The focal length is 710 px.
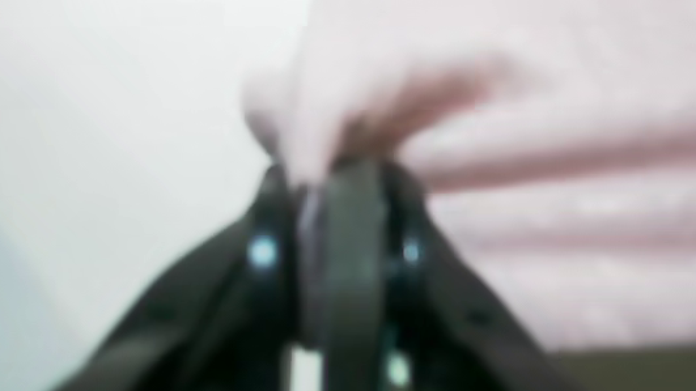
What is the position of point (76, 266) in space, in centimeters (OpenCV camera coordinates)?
(-8.9, 2.3, 22.8)

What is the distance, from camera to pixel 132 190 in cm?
22.2

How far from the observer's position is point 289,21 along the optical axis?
208mm

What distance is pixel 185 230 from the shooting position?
0.217 metres

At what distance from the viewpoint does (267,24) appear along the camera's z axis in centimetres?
20.9

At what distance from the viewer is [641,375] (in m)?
0.187

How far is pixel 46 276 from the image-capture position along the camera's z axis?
0.230 metres

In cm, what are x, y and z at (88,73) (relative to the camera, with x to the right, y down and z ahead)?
(-8.2, -3.8, 22.5)

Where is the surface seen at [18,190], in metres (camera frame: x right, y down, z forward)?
(-0.109, -0.001, 0.232)

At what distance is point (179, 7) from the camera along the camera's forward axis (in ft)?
0.710

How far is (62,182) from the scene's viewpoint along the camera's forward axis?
8.97 inches

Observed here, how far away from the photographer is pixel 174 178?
0.218 meters
